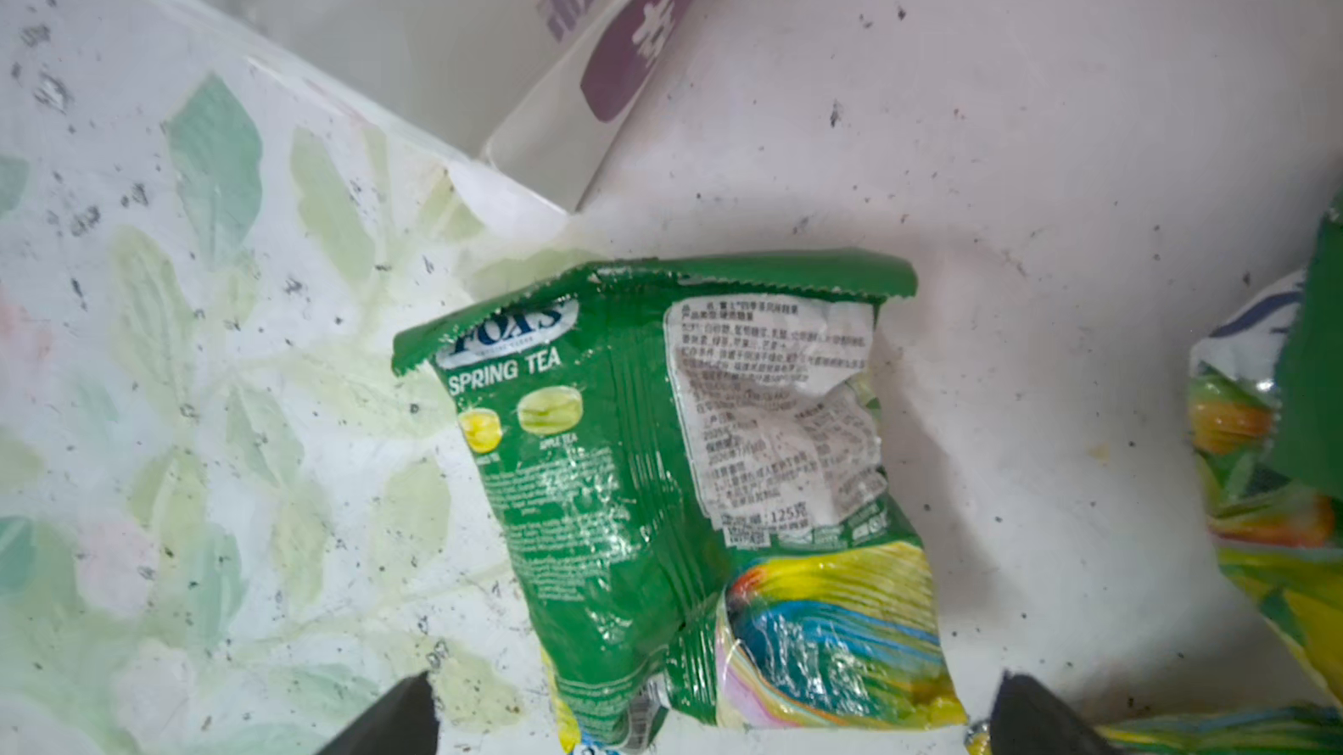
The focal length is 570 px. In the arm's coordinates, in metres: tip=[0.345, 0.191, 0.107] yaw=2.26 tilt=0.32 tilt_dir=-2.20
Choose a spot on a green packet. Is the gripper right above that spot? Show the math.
Green packet: at (664, 461)
Where the gripper would land: (724, 555)
Error right in the picture: about -0.014 m
Error up in the picture: about 0.026 m
Picture right, in the arm's axes = (cos(yaw), sin(yaw)) = (cos(2.26), sin(2.26)) = (-0.636, 0.772)
Picture up, in the arm's axes = (-sin(yaw), cos(yaw)) = (-0.772, -0.636)
Move = error right * picture right + error up * picture up = -0.014 * (-0.636, 0.772) + 0.026 * (-0.772, -0.636) = (-0.011, -0.027) m
New position = tip + move = (0.345, 0.191) + (-0.011, -0.027) = (0.334, 0.164) m
Distance to move = sqrt((-0.011)^2 + (-0.027)^2) = 0.029 m
Lined up (within 0.02 m)? 0.029 >= 0.02, so no
